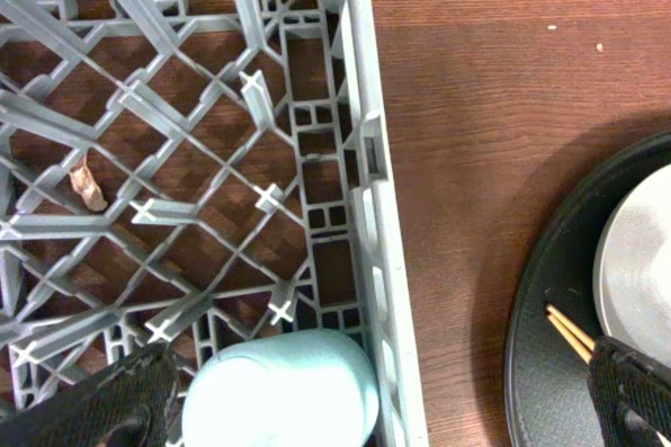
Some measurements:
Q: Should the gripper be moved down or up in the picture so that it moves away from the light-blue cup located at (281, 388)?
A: up
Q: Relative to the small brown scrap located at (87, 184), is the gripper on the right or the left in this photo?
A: right
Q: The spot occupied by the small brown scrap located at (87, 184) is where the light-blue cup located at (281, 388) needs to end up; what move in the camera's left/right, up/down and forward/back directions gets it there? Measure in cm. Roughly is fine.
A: left 14, up 9, forward 9
